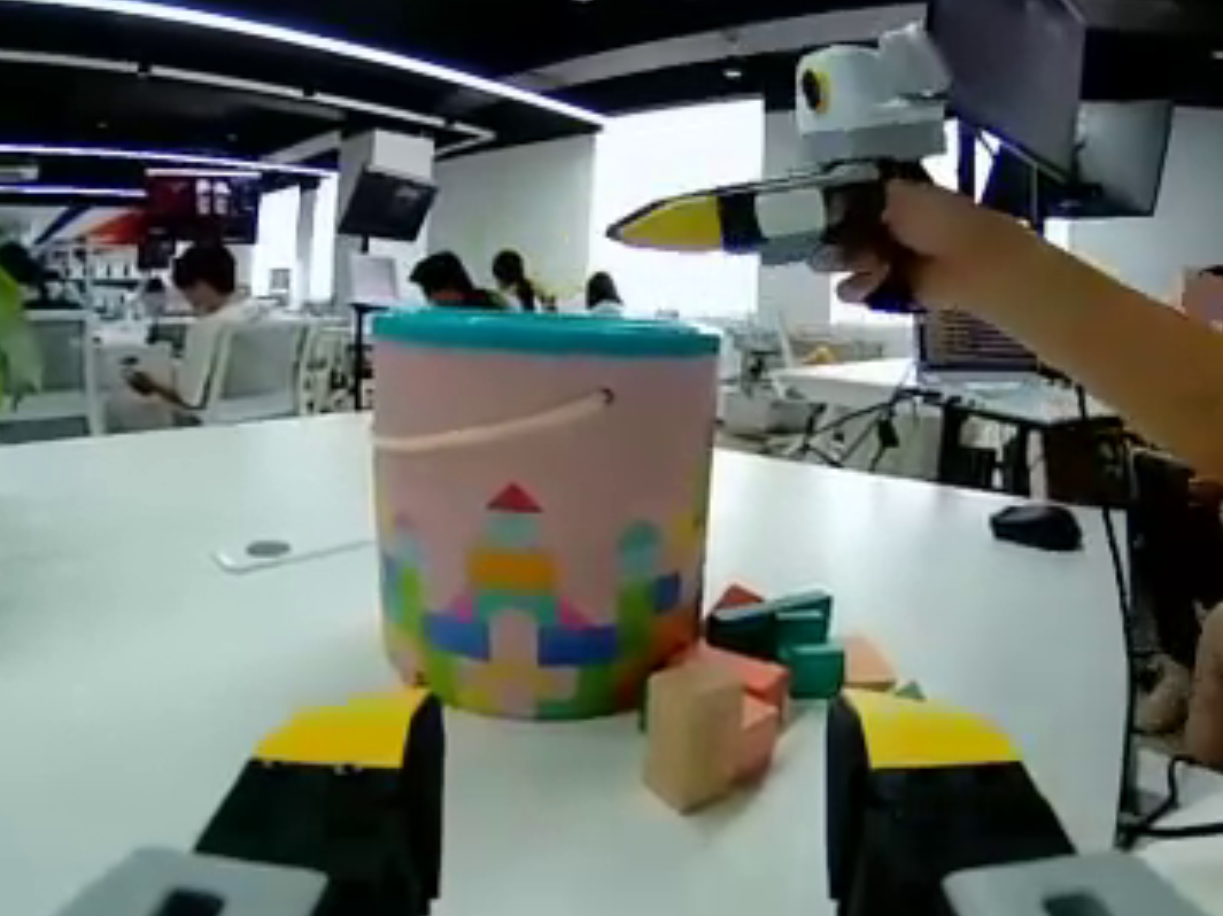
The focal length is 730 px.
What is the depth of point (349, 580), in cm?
51.0
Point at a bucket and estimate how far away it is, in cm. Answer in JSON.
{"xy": [542, 442], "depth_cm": 32.7}
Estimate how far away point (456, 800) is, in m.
0.275
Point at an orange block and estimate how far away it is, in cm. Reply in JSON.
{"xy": [869, 669], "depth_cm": 37.9}
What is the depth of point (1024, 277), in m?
0.344
